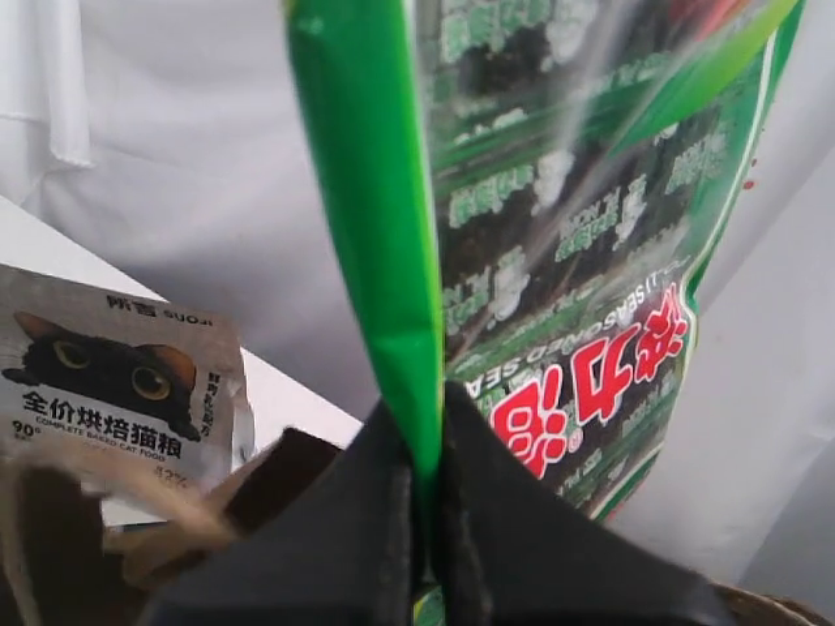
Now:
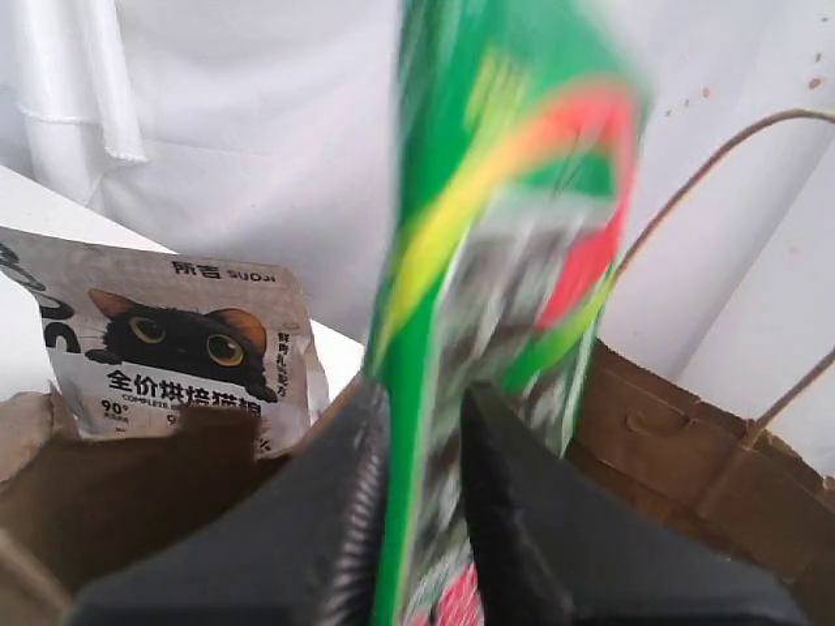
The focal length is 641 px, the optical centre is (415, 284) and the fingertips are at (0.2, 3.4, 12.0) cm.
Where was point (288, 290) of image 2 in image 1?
[225, 335]
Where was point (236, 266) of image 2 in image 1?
[173, 308]
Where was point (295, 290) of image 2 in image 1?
[231, 336]
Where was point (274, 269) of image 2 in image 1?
[212, 315]
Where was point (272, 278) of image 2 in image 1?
[209, 322]
